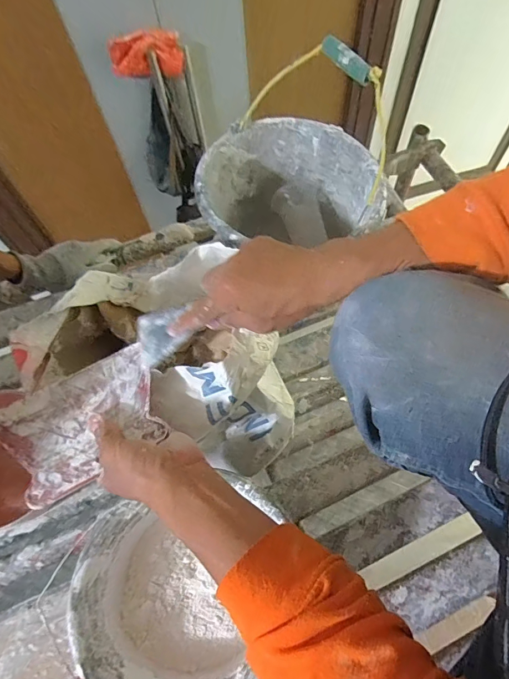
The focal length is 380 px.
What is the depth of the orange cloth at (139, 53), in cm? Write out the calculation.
Edges: (108, 54), (185, 54)
Actual size ≈ 27.1 cm
Apparent size = 185 - 108 = 77 px
Depth = focal length · actual size / apparent size = 380 · 27.1 / 77 = 133.7 cm
